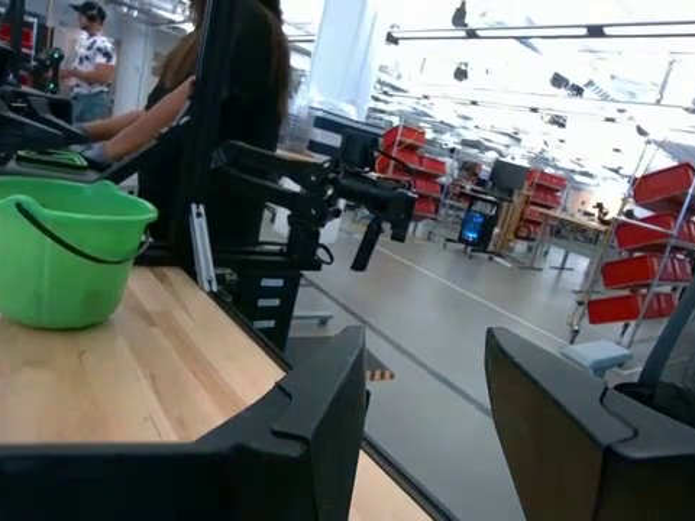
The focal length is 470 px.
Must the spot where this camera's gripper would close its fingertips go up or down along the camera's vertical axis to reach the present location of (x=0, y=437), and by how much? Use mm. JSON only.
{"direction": "down", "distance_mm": 111}

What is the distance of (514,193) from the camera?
4775 millimetres

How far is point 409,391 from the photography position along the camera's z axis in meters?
2.300

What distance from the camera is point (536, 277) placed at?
16.856 feet

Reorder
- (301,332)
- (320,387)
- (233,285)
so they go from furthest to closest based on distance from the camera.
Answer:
(301,332) → (233,285) → (320,387)

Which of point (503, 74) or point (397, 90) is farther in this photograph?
point (397, 90)

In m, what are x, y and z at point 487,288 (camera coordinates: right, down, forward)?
(1.300, 0.262, 4.263)

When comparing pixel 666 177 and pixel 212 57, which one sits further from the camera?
pixel 666 177

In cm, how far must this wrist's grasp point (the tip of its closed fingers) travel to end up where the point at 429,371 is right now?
250.3

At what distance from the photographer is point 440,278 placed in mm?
4274

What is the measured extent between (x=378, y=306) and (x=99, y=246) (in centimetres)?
288.1

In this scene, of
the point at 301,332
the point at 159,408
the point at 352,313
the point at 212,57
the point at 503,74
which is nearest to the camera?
the point at 159,408

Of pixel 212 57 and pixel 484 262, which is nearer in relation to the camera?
pixel 212 57

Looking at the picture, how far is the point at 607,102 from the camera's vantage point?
4.037 m

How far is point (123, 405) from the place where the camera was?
43.1cm

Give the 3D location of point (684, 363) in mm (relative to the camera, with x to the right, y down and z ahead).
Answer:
(794, 244, 1035)

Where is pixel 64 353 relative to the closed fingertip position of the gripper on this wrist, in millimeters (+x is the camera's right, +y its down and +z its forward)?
(-301, 73, 380)

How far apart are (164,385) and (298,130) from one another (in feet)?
7.457

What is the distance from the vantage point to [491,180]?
485.5 cm

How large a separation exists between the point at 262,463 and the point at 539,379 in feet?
0.172

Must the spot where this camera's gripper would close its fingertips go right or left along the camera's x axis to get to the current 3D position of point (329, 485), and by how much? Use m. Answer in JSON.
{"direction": "left", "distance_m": 0.021}

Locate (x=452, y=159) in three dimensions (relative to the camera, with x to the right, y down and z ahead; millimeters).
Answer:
(1128, -1075, 4951)

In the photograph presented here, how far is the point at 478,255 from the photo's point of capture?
17.755ft

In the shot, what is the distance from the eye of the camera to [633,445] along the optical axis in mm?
55

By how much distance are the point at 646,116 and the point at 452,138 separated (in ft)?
5.970

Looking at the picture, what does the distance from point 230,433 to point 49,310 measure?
20.81 inches

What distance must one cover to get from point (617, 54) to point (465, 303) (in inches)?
104.57
